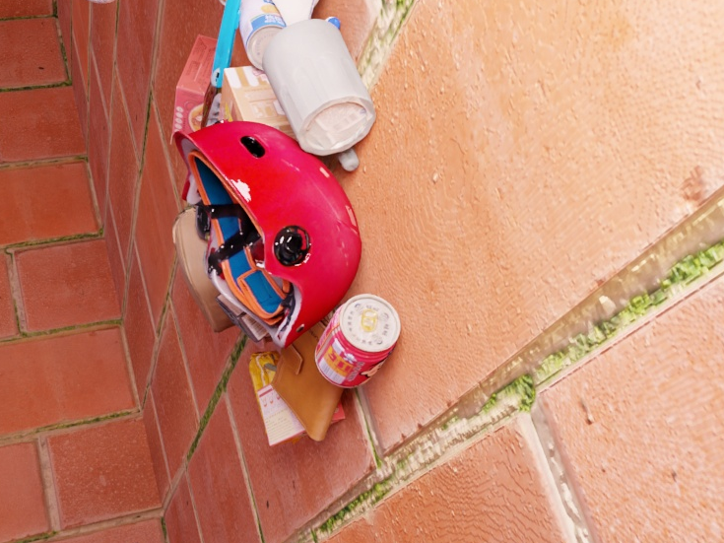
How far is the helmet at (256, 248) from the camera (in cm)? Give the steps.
Endpoints: (277, 128), (277, 345)
True size ≈ 22.0 cm
Apparent size = 345 - 128 = 217 px
Focal length ≈ 900 px
Depth = focal length * true size / apparent size = 900 * 22.0 / 217 = 91.2 cm
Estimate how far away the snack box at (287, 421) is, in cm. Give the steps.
Endpoints: (265, 431), (342, 405)
True size ≈ 10.2 cm
Apparent size = sqrt((342 - 265)^2 + (431 - 405)^2) = 81 px
Depth = focal length * true size / apparent size = 900 * 10.2 / 81 = 113.3 cm
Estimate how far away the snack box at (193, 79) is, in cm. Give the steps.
Endpoints: (201, 34), (184, 132)
True size ≈ 14.6 cm
Apparent size = sqrt((201 - 184)^2 + (132 - 34)^2) = 99 px
Depth = focal length * true size / apparent size = 900 * 14.6 / 99 = 132.7 cm
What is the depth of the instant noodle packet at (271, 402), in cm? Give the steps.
Endpoints: (254, 353), (287, 441)
True size ≈ 12.9 cm
Apparent size = sqrt((287 - 254)^2 + (441 - 353)^2) = 94 px
Depth = focal length * true size / apparent size = 900 * 12.9 / 94 = 123.5 cm
